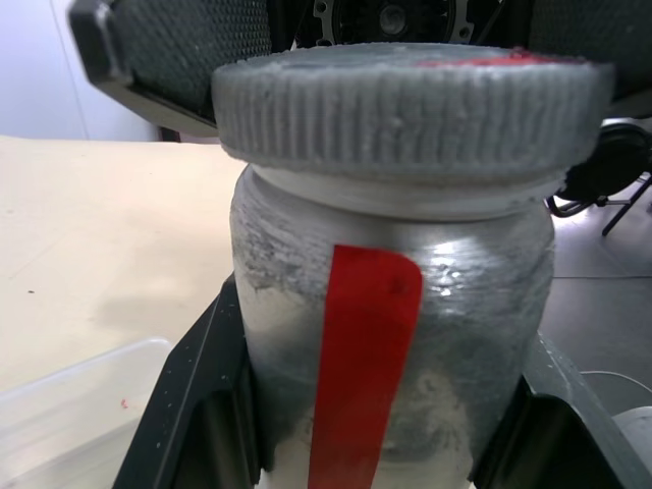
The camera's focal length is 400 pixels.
Which one is deeper in the image, the spot at pixel [74, 339] or the spot at pixel [443, 89]?
=> spot at pixel [74, 339]
What is the distance between the spot at pixel [246, 473] and the spot at pixel [515, 424], measured point to point? Report lengths in cm. Roughly is fine.
=> 4
Find the depth of the spot at pixel [246, 473]. Report lengths in cm. Roughly is fine.
=> 7
What's the distance to the spot at pixel [224, 328] from the camera position? Report lengths in cm. Roughly is fine.
=> 7
